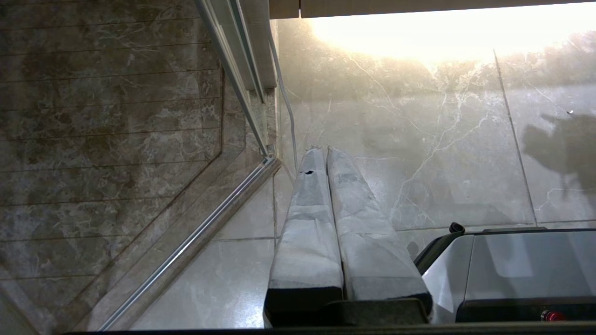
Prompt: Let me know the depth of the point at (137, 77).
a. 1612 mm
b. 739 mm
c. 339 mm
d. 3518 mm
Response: b. 739 mm

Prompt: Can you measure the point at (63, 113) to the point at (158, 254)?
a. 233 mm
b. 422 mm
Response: b. 422 mm

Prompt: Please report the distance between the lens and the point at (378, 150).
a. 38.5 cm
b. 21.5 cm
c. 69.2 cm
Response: c. 69.2 cm

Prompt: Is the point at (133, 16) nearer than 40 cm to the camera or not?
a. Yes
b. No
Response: b. No

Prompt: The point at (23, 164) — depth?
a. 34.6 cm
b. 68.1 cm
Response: b. 68.1 cm

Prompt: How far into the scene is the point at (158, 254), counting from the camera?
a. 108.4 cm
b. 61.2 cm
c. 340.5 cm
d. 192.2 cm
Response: b. 61.2 cm

